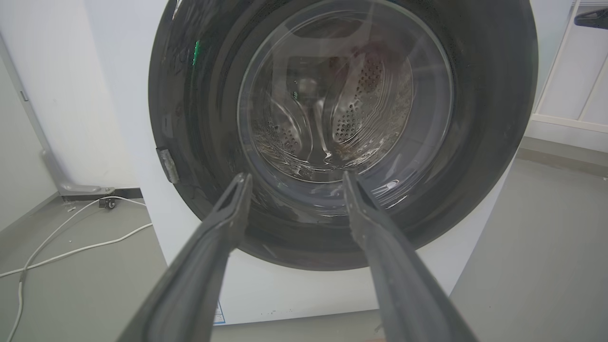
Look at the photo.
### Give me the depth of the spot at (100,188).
95.2 centimetres, roughly.

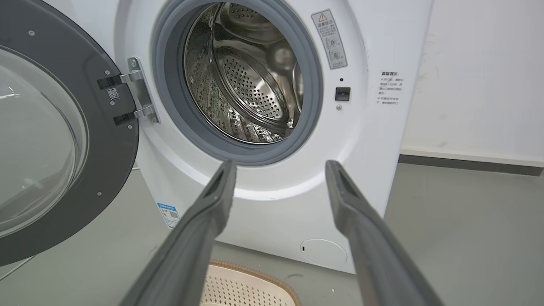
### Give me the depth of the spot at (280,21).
33.7 centimetres, roughly.

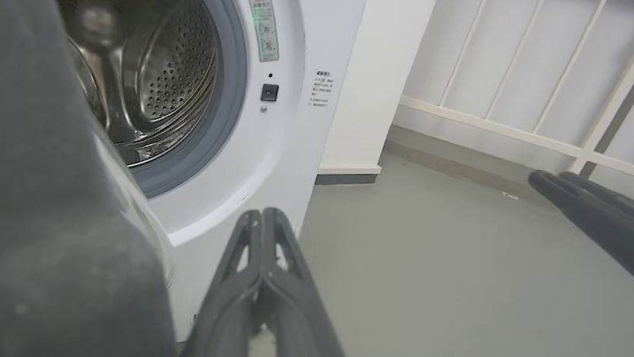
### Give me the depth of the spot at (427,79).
194.8 centimetres, roughly.

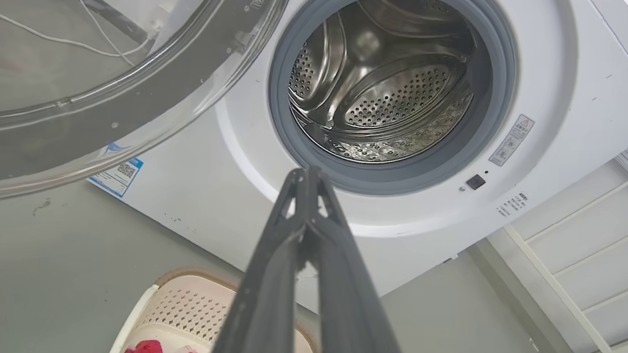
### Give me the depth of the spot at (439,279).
130.4 centimetres, roughly.

